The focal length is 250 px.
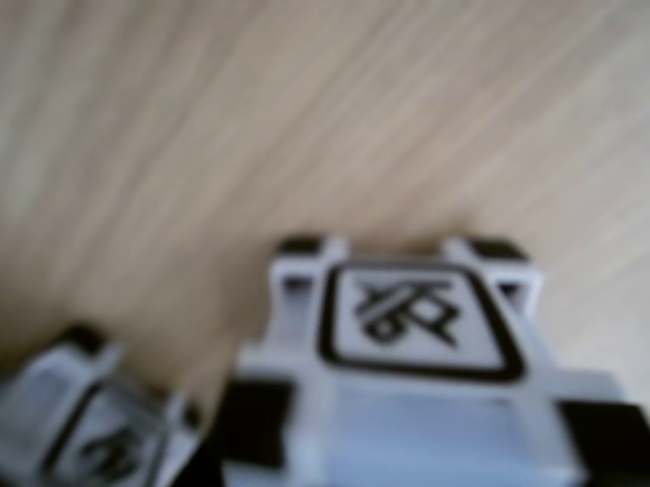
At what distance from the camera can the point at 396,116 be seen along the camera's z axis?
0.246ft

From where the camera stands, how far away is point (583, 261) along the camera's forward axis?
93 mm

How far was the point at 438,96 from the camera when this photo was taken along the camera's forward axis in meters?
0.07

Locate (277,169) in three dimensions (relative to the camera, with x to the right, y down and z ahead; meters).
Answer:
(-0.013, -0.024, 0.081)

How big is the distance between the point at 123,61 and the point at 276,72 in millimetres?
44

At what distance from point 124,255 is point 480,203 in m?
0.13

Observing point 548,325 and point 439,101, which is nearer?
point 439,101

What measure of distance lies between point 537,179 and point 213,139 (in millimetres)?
105

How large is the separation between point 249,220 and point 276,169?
2.0cm

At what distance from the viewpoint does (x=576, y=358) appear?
0.11 metres

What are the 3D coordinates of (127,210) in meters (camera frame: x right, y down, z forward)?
(-0.066, -0.011, 0.086)

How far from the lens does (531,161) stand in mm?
80

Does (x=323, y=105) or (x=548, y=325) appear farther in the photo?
(x=548, y=325)

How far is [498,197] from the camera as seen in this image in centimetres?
8.4

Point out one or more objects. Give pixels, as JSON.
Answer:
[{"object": "held cube", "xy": [416, 344]}]

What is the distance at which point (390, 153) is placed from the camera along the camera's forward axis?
7.9cm

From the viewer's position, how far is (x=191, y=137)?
0.08 m
